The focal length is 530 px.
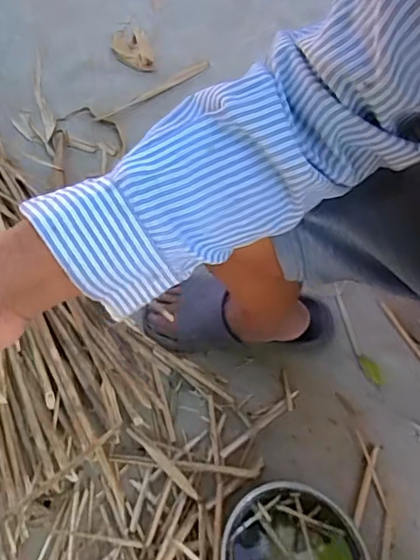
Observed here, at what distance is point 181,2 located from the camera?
1.203m

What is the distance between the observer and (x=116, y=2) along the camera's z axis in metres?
1.199

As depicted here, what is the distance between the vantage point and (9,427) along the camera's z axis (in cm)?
76.6

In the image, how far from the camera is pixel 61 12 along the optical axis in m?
1.194

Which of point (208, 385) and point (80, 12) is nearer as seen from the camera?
point (208, 385)

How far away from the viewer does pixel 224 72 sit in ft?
3.308

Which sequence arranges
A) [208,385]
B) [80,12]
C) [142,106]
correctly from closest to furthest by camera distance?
1. [208,385]
2. [142,106]
3. [80,12]

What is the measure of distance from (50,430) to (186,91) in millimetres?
664

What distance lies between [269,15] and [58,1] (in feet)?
1.778

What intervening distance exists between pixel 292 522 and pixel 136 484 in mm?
205

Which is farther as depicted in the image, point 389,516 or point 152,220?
point 389,516

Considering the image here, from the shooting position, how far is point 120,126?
3.315ft

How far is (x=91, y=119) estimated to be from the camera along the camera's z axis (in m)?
1.012

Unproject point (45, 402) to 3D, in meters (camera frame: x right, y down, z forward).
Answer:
(-0.233, 0.163, 0.768)

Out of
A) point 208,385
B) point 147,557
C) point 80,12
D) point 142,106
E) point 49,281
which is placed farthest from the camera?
point 80,12

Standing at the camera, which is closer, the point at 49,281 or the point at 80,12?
the point at 49,281

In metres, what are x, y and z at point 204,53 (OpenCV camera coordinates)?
(-0.009, -0.489, 1.064)

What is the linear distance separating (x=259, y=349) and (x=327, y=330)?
0.341 ft

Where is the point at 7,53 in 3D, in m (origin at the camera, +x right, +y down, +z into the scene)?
(-0.485, -0.539, 1.132)

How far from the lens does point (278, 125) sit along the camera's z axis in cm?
33.1

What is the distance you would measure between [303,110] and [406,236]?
0.553 feet

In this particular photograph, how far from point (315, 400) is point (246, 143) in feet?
1.846

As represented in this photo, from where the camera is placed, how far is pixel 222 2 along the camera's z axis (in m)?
1.228
